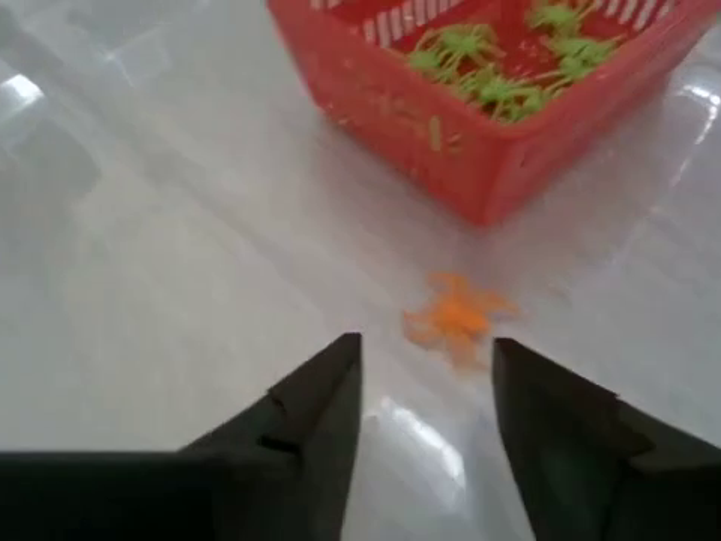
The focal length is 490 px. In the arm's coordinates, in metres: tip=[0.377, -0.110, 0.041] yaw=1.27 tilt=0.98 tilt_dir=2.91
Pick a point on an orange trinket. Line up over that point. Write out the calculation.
Orange trinket: at (457, 317)
Spot straight below the gripper: (439, 407)
Offset right in the image ~ 0.008 m
Offset up in the image ~ 0.028 m
Image right, in the arm's axes = (cos(yaw), sin(yaw)) = (cos(1.27), sin(1.27)) = (0.296, 0.955)
Image up, in the arm's axes = (-sin(yaw), cos(yaw)) = (-0.955, 0.296)
Move = offset right * image right + offset up * image up = 0.008 * (0.296, 0.955) + 0.028 * (-0.955, 0.296) = (-0.024, 0.016) m
Target = tip + move = (0.377, -0.110) + (-0.024, 0.016) = (0.353, -0.094) m
Distance to move = sqrt((-0.024)**2 + 0.016**2) = 0.029 m
Already lined up (within 0.02 m)? 0.029 >= 0.02, so no
